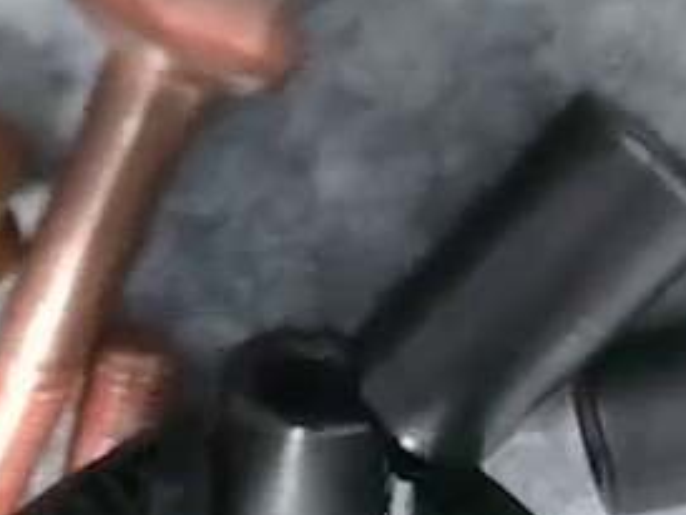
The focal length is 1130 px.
### Camera distance of the surface at <91, 347>?
11.1 centimetres

### Along the viewing direction, how far away is the surface at <378, 450>?
10.7 centimetres

### From where this photo was taken, how far away is the surface at <224, 403>?
10.8 centimetres

### Next: the surface at <672, 202> or the surface at <247, 325>, which is closer to the camera?
the surface at <672, 202>

### What's the range from the camera to the surface at <66, 468>?
11.8 centimetres

### Tell me the distance from the viewpoint to the surface at <425, 247>.
11.4 centimetres

### Tell me the distance between the surface at <672, 202> and the surface at <66, 468>.
6.6 centimetres

